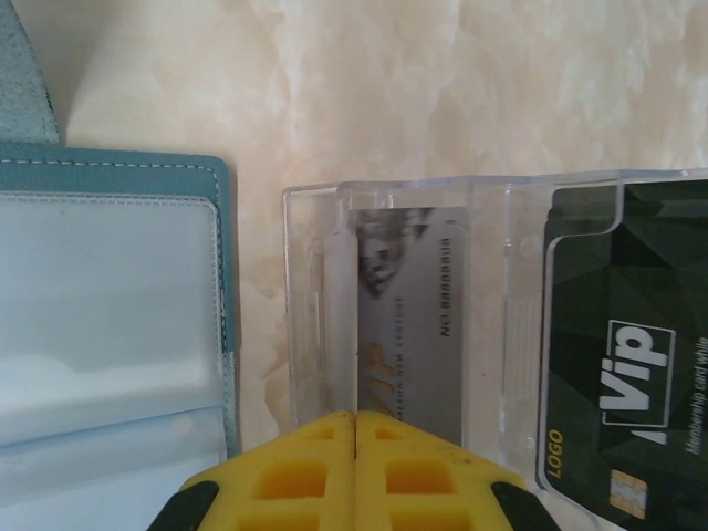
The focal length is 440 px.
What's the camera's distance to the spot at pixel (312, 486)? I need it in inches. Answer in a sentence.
In this image, the depth of the spot at pixel (312, 486) is roughly 2.9 in.
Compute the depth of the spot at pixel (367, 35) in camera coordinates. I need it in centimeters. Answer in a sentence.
The spot at pixel (367, 35) lies at roughly 14.5 cm from the camera.
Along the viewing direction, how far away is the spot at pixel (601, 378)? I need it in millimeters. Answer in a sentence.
The spot at pixel (601, 378) sits 116 mm from the camera.
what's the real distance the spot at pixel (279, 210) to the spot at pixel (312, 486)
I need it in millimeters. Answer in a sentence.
A string stretched from the spot at pixel (279, 210) to the spot at pixel (312, 486) would measure 87 mm.
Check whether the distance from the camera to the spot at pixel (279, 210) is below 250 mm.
yes
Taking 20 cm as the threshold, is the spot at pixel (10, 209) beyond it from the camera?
no
